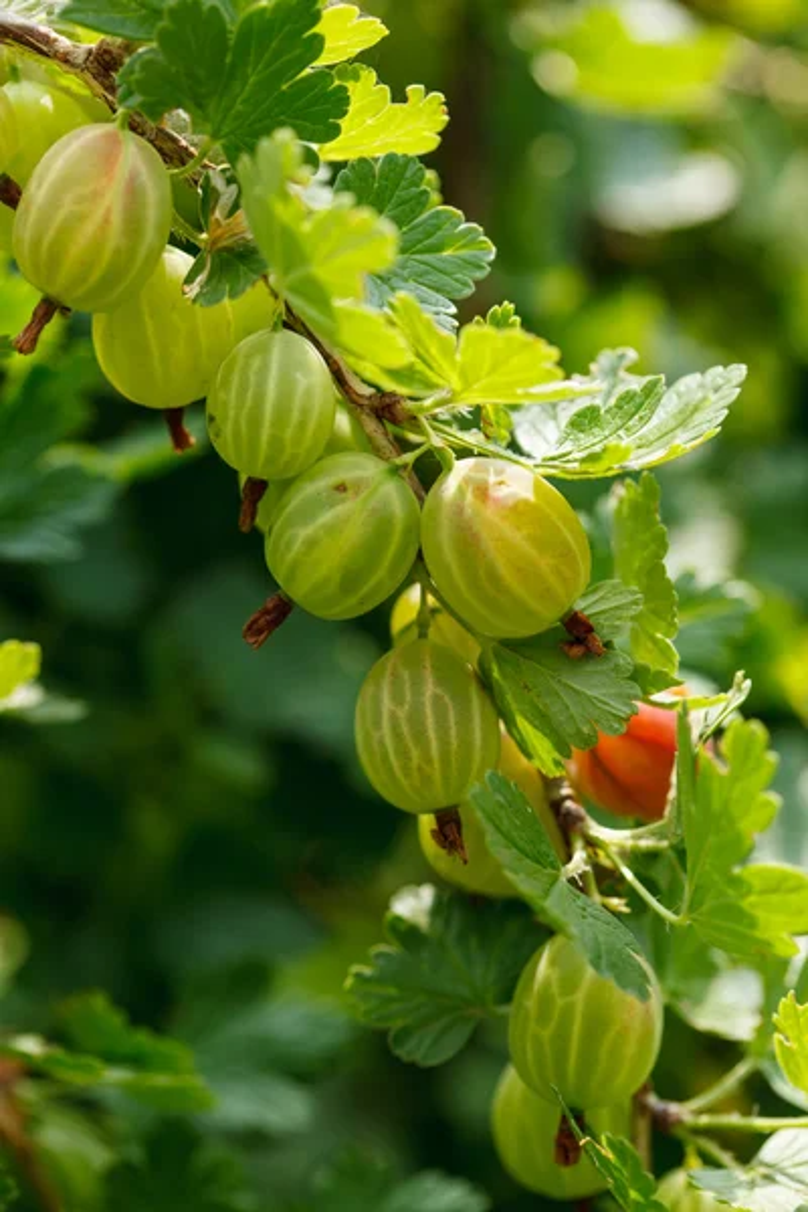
Is the striped gooseberry seen at (x=93, y=219) more than 0.01 meters wide, edge to edge?
Answer: Yes.
I need the length of the thin stem seen at (x=641, y=887).
Answer: 0.014 meters.
Work out how long the serrated leaf seen at (x=552, y=885) is.
Answer: 0.032 meters.
